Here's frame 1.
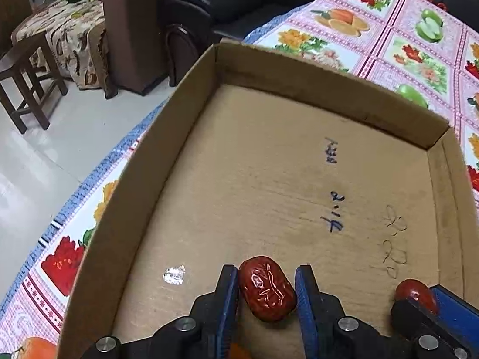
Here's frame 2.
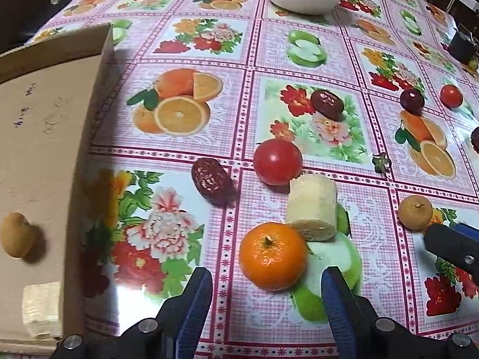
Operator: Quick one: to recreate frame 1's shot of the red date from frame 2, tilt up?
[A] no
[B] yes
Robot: B
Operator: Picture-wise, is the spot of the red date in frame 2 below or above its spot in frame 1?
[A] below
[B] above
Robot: B
